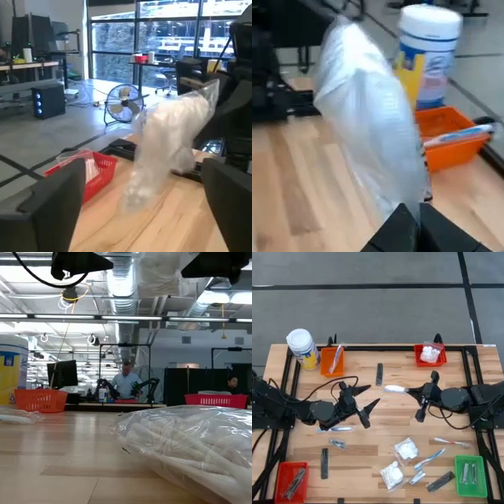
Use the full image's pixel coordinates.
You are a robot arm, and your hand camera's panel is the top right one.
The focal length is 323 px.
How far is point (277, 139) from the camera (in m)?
0.57
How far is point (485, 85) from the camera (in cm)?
303.8
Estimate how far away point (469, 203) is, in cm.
50.0
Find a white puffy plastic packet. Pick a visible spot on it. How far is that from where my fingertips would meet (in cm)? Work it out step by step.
Where the fingertips would meet: at (414, 215), depth ~ 10.9 cm
White puffy plastic packet: at (365, 115), depth ~ 11.6 cm
Ahead = object depth - fingertip depth = 11.6 - 10.9 = 0.7 cm
Right of the fingertips ~ -1.7 cm
Down from the fingertips ~ -3.5 cm
Straight-line distance = sqrt(ahead**2 + right**2 + down**2) = sqrt(0.7**2 + (-1.7)**2 + (-3.5)**2) = 4.0 cm
